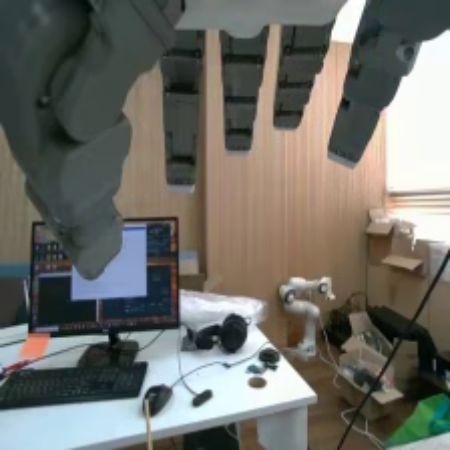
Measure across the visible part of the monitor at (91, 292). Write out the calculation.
Real size ≈ 53.1 cm
Opposite edges: (31, 292), (177, 292)
Apparent size = 177 - 31 = 146 px
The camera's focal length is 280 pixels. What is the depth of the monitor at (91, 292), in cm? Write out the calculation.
Depth = focal length * real size / apparent size = 280 * 53.1 / 146 = 101.8 cm
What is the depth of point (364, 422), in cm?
191.4
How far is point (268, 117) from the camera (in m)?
2.782
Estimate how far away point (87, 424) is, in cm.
71.4
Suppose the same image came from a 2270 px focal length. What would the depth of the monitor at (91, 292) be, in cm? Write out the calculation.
Depth = focal length * real size / apparent size = 2270 * 53.1 / 146 = 825.6 cm
